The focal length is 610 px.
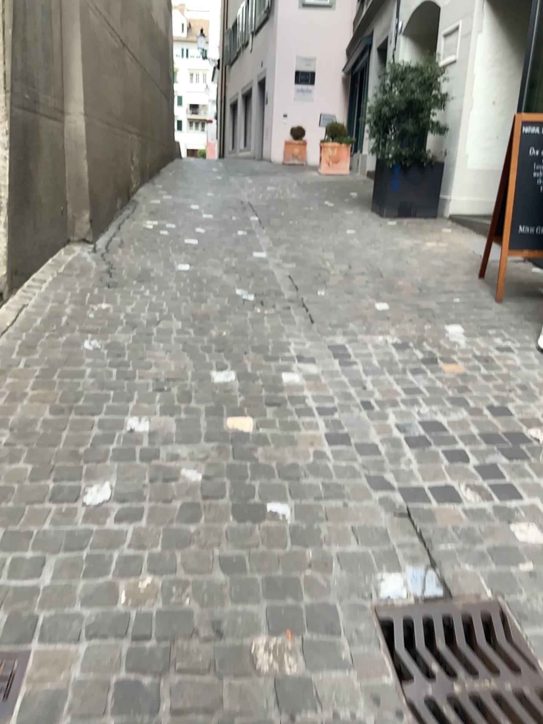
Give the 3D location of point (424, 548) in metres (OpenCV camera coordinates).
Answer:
(0.49, 0.61, 1.92)

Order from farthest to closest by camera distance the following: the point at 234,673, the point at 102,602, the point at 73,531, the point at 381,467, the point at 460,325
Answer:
the point at 460,325
the point at 381,467
the point at 73,531
the point at 102,602
the point at 234,673

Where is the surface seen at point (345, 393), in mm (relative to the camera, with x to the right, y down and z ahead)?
(348, 182, 2842)

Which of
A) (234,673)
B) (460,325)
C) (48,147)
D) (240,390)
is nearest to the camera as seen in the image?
(234,673)

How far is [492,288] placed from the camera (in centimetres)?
429

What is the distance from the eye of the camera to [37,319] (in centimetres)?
329

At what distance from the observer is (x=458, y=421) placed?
8.65ft

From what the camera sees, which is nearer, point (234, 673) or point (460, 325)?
point (234, 673)

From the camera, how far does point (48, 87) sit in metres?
4.10

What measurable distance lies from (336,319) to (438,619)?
2275 mm

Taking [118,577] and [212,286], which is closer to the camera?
[118,577]

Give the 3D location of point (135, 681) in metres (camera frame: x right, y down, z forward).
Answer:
(-0.31, 0.75, 1.40)

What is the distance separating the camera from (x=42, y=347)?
2.98m

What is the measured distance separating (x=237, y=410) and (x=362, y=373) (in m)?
0.75

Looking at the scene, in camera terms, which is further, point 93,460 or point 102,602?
point 93,460

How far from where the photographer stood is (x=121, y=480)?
208 cm

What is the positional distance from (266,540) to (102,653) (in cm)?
59

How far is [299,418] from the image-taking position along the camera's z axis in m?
2.59

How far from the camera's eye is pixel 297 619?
63.5 inches

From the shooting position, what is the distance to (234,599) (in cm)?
165

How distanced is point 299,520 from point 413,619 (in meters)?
0.47

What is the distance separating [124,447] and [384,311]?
2.18 metres

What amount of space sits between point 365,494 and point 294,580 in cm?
50
